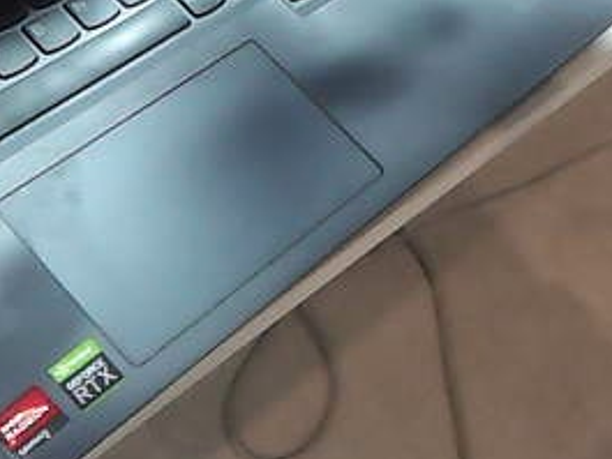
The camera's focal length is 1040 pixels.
[request] Estimate how far from the lens the touchpad at x=188, y=199 is. A rough figure will do.
[reply] 37 cm.
[request] How far away does point x=573, y=395 sit from the point where this was shot? A rough figure will do.
[reply] 128 cm.
[request] quick check: point x=144, y=185 or point x=435, y=26 closer to cam?
[reply] Point x=144, y=185.
[request] Need depth of point x=135, y=374 from the camera. A rough figure will do.
[reply] 34 cm.
[request] how far is it the touchpad at x=188, y=199 to point x=435, y=26
A rough figure will do.
[reply] 14 cm.
[request] depth from camera for point x=118, y=303
A rough figure will do.
[reply] 35 cm.
